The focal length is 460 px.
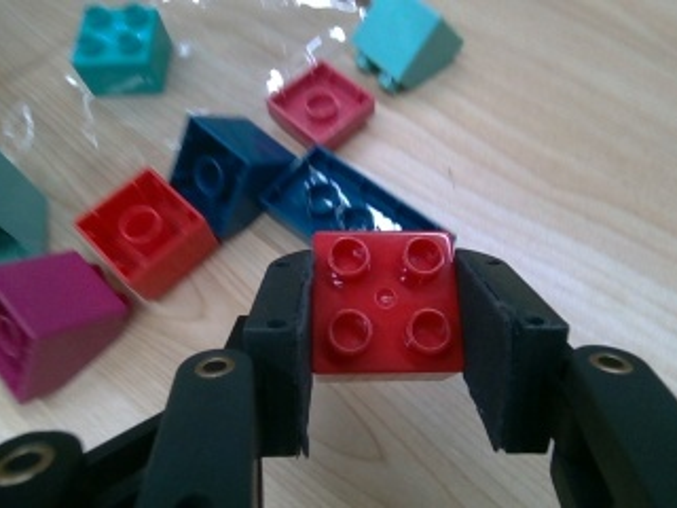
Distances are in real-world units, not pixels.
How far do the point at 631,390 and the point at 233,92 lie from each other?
18.8 centimetres

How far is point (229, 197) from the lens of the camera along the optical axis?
16.4cm

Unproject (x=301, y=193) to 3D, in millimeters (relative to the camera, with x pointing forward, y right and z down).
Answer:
(169, -13, -22)

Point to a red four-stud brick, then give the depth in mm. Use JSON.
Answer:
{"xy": [383, 307], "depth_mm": 99}

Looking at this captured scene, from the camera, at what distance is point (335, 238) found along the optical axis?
0.10m

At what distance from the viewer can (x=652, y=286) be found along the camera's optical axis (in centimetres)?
16.2

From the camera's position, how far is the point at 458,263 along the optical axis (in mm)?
100

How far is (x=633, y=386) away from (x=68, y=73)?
242mm

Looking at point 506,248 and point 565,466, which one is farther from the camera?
point 506,248

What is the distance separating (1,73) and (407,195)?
19.3cm

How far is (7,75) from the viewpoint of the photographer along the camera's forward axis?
21.0cm

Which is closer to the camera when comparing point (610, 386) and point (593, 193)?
point (610, 386)

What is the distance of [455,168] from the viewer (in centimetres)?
18.4

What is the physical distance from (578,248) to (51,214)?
0.20m

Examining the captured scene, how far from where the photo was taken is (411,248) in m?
0.10

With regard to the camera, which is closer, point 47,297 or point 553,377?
point 553,377

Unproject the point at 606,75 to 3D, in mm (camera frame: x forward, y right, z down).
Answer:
(204, 120, -80)

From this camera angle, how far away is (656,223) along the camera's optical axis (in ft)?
0.56
